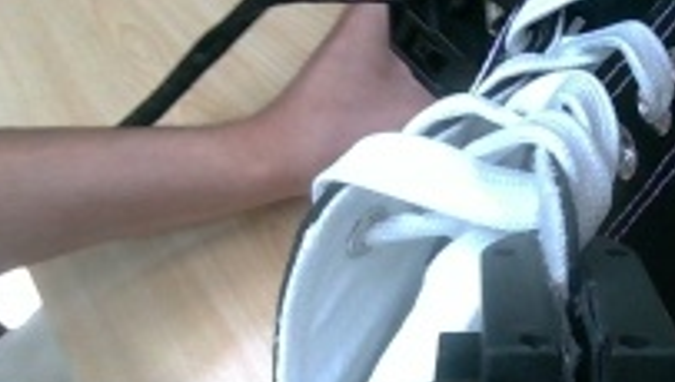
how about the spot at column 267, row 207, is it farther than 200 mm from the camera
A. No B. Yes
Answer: B
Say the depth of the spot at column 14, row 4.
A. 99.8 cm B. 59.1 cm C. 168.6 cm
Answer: B
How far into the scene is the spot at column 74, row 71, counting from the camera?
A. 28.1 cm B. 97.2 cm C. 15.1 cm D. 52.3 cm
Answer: D
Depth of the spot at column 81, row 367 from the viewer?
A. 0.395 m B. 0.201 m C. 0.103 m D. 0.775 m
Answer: A
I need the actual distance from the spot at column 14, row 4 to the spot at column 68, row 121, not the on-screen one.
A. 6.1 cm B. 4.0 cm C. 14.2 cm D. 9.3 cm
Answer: C
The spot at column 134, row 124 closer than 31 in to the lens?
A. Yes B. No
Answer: A
